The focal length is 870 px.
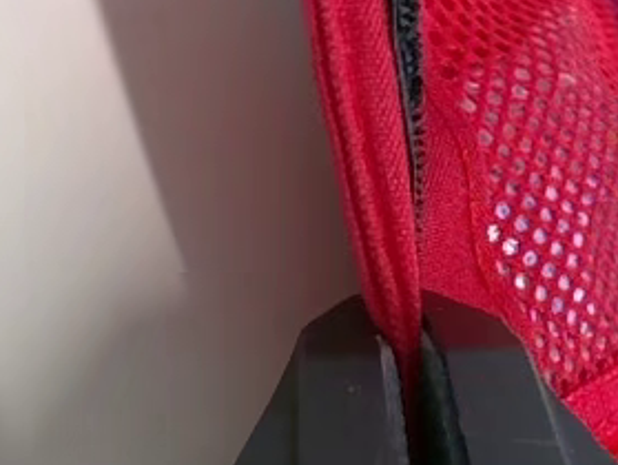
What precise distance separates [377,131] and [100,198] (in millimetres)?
30

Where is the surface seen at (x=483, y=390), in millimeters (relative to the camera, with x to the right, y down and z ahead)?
(14, 13, 71)

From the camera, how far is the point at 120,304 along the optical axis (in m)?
0.089

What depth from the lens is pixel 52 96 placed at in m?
0.089

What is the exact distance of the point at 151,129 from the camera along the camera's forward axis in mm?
98

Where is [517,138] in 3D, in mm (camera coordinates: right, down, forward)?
(32, -14, 132)

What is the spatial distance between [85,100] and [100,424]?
0.110 ft

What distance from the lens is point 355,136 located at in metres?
0.080

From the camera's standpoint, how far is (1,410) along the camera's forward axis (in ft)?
0.253

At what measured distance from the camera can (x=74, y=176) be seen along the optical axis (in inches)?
3.50

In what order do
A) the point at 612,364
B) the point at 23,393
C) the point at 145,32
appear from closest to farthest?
the point at 23,393 < the point at 145,32 < the point at 612,364

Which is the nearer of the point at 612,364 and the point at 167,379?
the point at 167,379

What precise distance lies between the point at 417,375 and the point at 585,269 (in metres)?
0.067

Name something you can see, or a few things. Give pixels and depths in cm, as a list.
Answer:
- red pouch (554, 191): 13.5 cm

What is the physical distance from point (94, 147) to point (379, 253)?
33mm

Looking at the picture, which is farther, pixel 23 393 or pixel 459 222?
pixel 459 222

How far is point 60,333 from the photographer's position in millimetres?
83

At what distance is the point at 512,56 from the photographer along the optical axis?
13.8 centimetres
